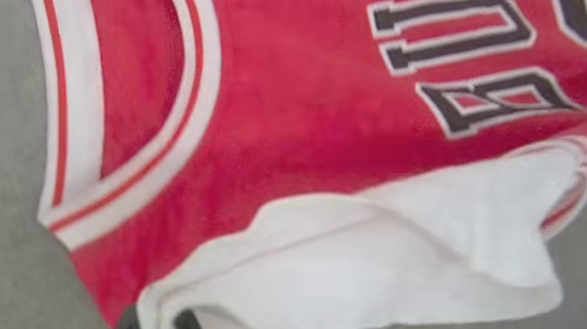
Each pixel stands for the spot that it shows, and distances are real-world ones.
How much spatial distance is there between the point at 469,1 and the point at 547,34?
3.3 cm

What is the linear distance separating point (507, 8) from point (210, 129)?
0.128 m

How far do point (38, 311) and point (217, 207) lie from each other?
8.1 centimetres

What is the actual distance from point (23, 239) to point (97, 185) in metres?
0.038

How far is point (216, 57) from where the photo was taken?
20.2 centimetres

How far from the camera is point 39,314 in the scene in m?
0.187

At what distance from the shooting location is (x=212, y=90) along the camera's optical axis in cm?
20.0

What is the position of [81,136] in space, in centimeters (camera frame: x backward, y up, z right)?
(-18.9, 1.2, -7.8)

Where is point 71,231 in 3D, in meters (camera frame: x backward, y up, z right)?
(-0.183, -0.023, -0.080)

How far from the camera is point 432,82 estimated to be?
0.226 metres

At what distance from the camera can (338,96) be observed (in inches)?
8.42

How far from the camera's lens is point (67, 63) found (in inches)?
7.59

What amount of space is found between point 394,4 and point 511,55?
0.163 feet

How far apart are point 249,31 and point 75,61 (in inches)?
2.59

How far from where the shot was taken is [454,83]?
0.228 meters

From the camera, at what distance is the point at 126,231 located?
0.612 ft

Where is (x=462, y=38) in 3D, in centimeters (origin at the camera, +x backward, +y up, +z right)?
(-23.3, 4.8, 6.2)

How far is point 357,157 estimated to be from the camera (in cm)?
21.4
